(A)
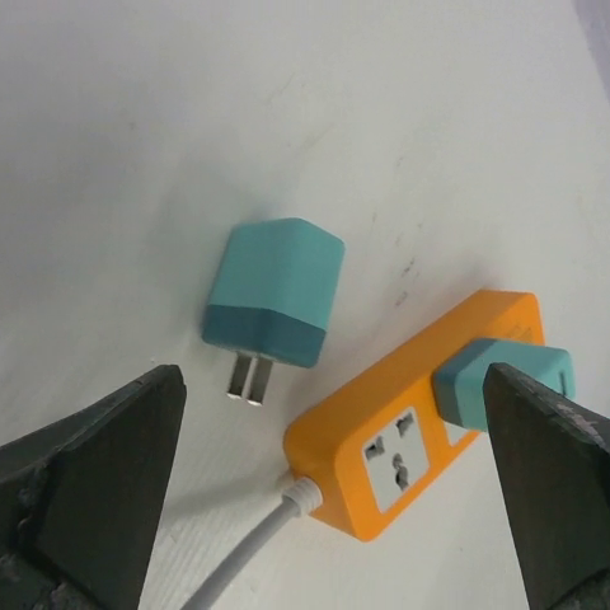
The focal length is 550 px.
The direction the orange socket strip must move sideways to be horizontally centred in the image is left.
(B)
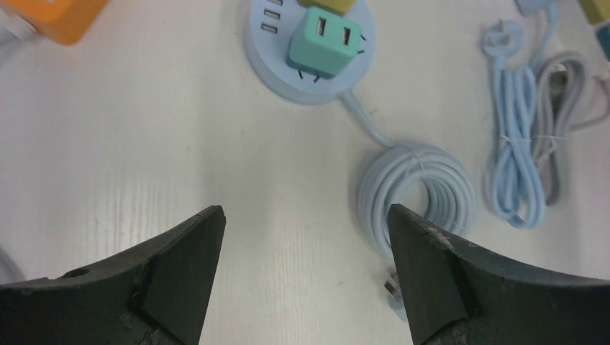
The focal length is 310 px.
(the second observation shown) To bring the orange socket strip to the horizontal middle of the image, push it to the right.
